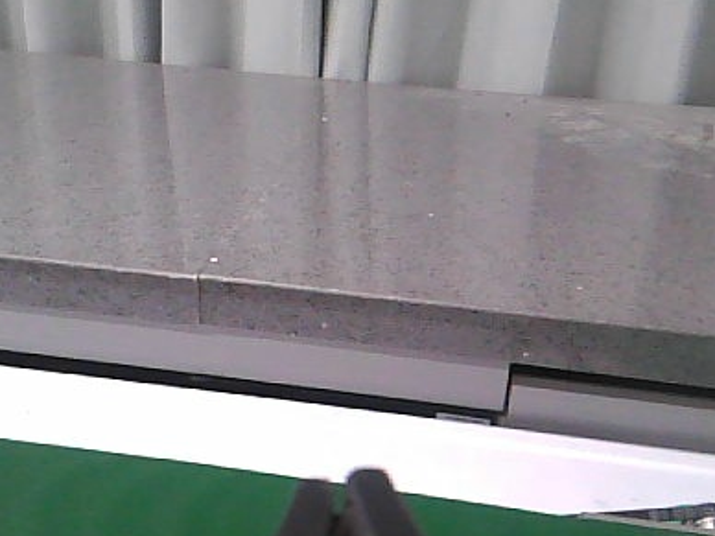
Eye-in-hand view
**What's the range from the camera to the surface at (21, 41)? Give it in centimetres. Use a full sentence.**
From the viewpoint of this photo, the surface at (21, 41) is 111.7 centimetres away.

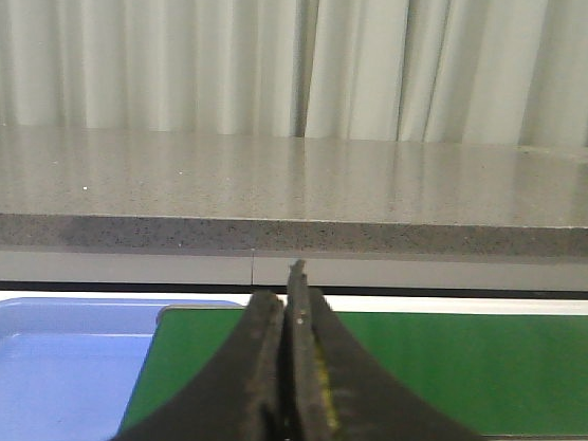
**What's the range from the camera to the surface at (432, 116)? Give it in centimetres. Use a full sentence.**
From the viewpoint of this photo, the surface at (432, 116) is 105.3 centimetres away.

